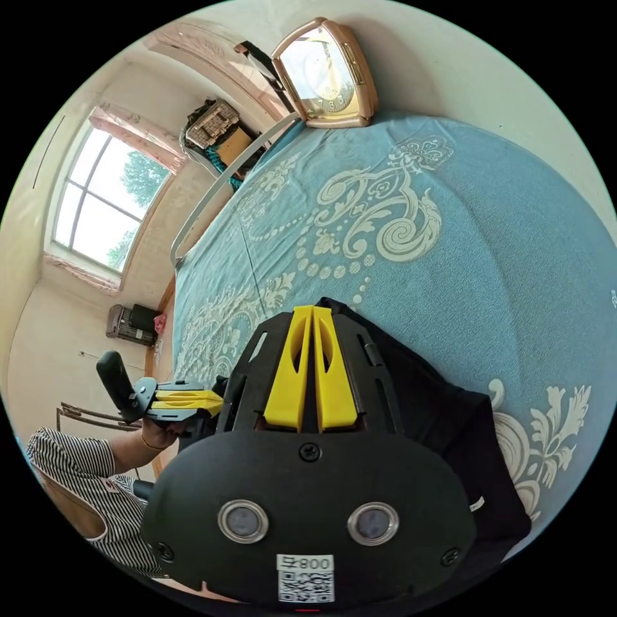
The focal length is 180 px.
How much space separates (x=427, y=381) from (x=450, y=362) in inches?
1.26

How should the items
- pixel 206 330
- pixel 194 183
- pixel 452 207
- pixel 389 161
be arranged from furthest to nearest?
pixel 194 183 > pixel 206 330 > pixel 389 161 > pixel 452 207

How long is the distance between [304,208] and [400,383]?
33.7 cm

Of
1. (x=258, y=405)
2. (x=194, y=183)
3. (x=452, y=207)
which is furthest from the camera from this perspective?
(x=194, y=183)

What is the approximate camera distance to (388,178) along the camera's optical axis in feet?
0.743

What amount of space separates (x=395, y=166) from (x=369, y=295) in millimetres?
238

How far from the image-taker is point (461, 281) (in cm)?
14.2

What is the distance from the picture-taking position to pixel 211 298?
434mm

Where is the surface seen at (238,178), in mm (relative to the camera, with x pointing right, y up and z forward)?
(-820, 1574, 1670)

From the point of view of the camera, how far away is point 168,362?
2.198m

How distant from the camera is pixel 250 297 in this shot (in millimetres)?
330

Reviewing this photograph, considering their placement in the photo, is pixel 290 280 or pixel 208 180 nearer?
pixel 290 280

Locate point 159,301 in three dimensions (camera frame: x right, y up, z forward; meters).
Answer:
(-3.196, 0.265, 3.060)

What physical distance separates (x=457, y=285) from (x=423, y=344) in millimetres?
70

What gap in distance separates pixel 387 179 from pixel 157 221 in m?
3.495

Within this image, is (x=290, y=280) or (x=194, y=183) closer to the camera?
(x=290, y=280)

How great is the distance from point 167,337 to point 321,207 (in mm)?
3362

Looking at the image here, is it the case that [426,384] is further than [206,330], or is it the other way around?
[206,330]

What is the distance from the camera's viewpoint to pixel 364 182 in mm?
254

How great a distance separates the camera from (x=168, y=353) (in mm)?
2301

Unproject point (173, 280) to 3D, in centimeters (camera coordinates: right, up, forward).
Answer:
(-266.6, 65.9, 292.3)

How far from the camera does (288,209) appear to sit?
13.95 inches

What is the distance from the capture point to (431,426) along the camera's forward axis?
0.361 feet
